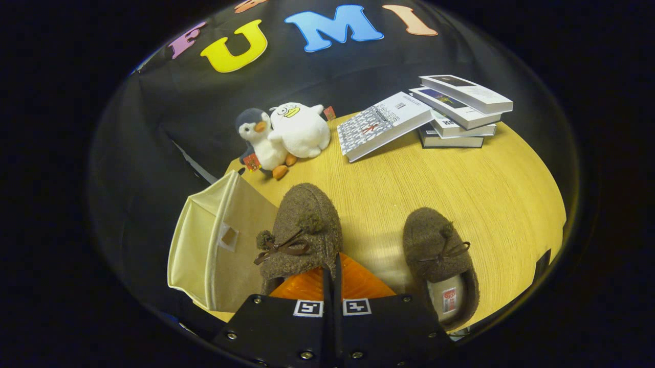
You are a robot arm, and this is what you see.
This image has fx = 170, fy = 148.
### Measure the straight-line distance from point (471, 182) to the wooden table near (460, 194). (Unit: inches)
1.8 in

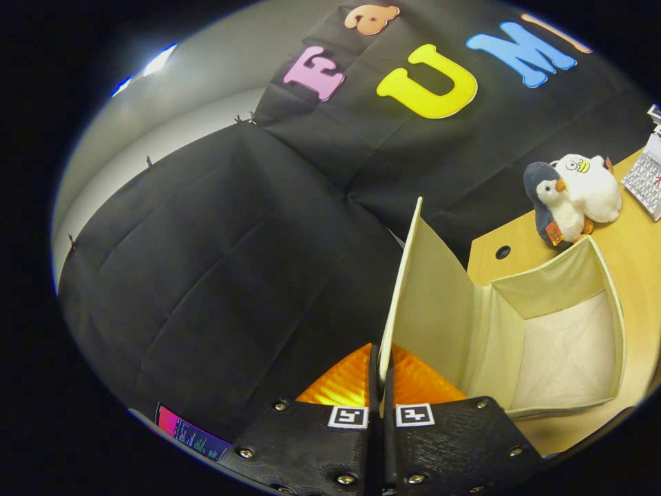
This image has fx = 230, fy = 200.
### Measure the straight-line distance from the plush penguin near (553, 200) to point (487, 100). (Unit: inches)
18.9 in

